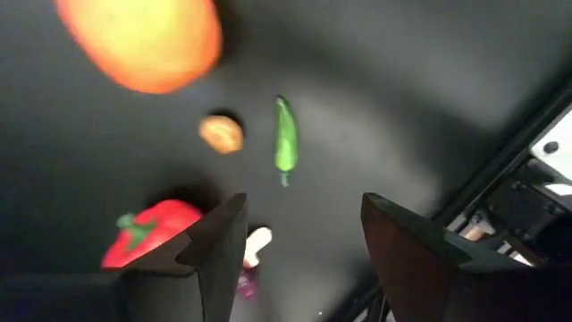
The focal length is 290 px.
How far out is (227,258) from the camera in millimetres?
78

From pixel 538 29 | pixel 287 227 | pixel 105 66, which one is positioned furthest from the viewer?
pixel 287 227

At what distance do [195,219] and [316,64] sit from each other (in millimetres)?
141

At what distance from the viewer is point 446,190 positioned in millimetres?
245

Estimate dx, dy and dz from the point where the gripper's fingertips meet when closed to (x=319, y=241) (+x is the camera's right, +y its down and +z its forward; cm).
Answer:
(2.2, 5.6, 16.2)

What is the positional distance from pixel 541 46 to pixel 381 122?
115 millimetres

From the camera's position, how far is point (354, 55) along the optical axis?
20.0 centimetres

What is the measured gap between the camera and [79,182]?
0.797ft

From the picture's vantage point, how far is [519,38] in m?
0.195

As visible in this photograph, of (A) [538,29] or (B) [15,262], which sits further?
(B) [15,262]

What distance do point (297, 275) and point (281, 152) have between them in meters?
0.146

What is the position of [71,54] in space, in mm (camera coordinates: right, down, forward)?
(-147, -74, 199)

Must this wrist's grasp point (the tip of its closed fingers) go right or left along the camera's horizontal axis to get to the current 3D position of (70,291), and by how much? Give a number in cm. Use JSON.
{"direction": "left", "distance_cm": 3.7}

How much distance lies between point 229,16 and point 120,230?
20.9 centimetres

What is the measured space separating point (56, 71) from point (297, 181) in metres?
0.193

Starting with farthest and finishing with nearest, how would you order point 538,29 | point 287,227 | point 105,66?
point 287,227
point 538,29
point 105,66

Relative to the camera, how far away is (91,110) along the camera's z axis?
0.216 m

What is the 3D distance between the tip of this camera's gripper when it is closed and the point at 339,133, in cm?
12.6

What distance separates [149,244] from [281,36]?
164mm

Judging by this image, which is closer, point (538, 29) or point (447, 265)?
point (447, 265)

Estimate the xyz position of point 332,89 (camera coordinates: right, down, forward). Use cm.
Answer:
(3.5, -5.1, 21.0)

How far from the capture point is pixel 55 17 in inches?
7.47

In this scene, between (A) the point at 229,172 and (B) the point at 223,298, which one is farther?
(A) the point at 229,172

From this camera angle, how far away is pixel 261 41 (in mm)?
196

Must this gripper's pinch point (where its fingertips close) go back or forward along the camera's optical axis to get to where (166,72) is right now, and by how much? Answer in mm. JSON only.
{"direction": "forward", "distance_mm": 36}

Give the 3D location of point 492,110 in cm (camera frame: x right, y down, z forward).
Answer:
(15.5, -3.8, 21.5)

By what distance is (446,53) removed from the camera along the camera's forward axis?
19.9 centimetres
